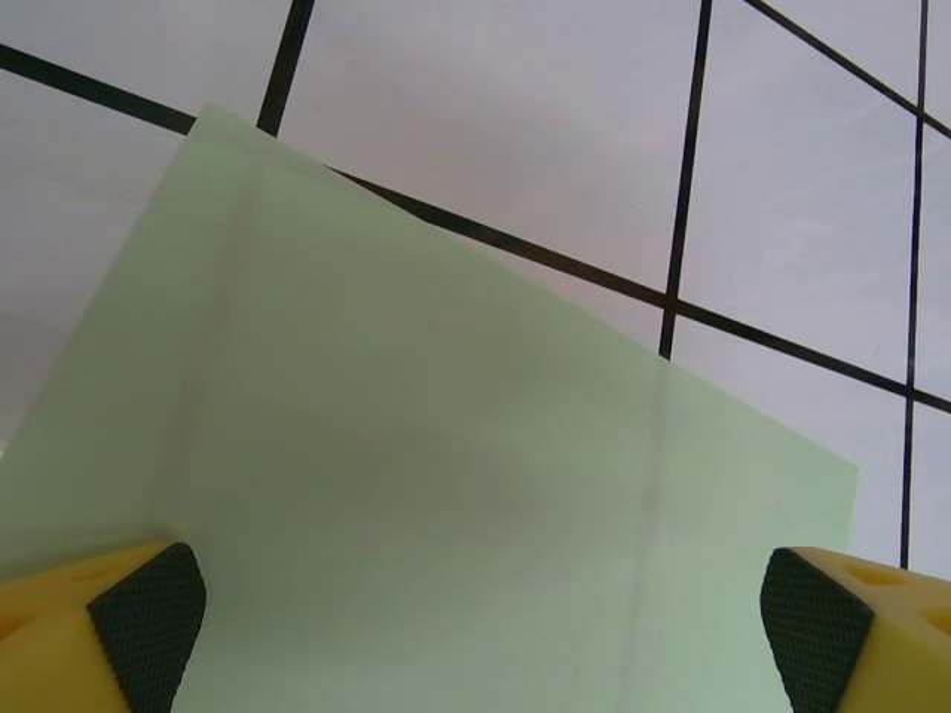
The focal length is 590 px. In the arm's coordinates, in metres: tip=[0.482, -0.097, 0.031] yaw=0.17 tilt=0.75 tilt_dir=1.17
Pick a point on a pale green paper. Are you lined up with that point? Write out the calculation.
Pale green paper: at (450, 498)
Going straight down, the gripper lands at: (428, 551)
Gap right in the picture ~ 0.005 m
Gap up in the picture ~ 0.010 m
Picture right, in the arm's axes = (cos(yaw), sin(yaw)) = (cos(0.17), sin(0.17)) = (0.986, 0.169)
Picture up, in the arm's axes = (-sin(yaw), cos(yaw)) = (-0.169, 0.986)
Move = gap right * picture right + gap up * picture up = 0.005 * (0.986, 0.169) + 0.010 * (-0.169, 0.986) = (0.003, 0.011) m
New position = tip + move = (0.482, -0.097) + (0.003, 0.011) = (0.485, -0.086) m
Length of the move = sqrt(0.003**2 + 0.011**2) = 0.011 m
Lined up (within 0.02 m)? 0.011 < 0.02, so yes
